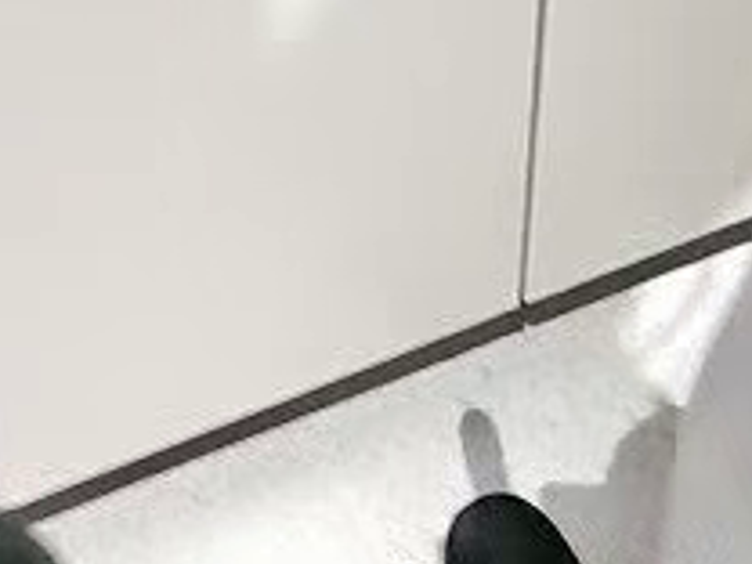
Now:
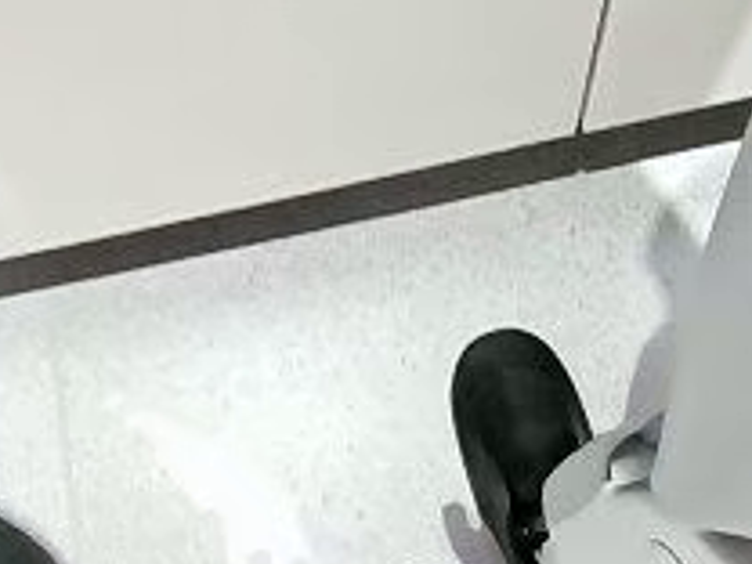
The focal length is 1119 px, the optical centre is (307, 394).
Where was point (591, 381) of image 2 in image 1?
[582, 537]
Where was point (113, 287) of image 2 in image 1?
[92, 516]
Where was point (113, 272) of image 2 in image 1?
[90, 501]
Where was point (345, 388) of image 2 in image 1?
out of view
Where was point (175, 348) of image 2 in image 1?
out of view
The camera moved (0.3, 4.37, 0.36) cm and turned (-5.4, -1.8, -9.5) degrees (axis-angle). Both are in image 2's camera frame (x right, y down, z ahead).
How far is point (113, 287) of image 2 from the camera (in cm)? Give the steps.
In image 1: (92, 516)
Lens distortion: small
Without the rotation = (92, 516) rotated by (5.4, 1.8, 9.5) degrees = (121, 376)
Parallax in y = 376 - 287 = 89 px
Pixels from centre = 376 - 394 = -18 px
Depth = (focal length × move down - pixels from centre × move ahead) / parallax = (1119 × 4.37 - (-18) × 0.36) / 89 = (4890.03 - (-6.48)) / 89 = 4896.51 / 89 = 55.0 cm
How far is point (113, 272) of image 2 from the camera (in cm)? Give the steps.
In image 1: (90, 501)
Lens distortion: small
Without the rotation = (90, 501) rotated by (5.4, 1.8, 9.5) degrees = (121, 361)
Parallax in y = 361 - 272 = 89 px
Pixels from centre = 361 - 394 = -33 px
Depth = (focal length × move down - pixels from centre × move ahead) / parallax = (1119 × 4.37 - (-33) × 0.36) / 89 = (4890.03 - (-11.88)) / 89 = 4901.91 / 89 = 55.1 cm
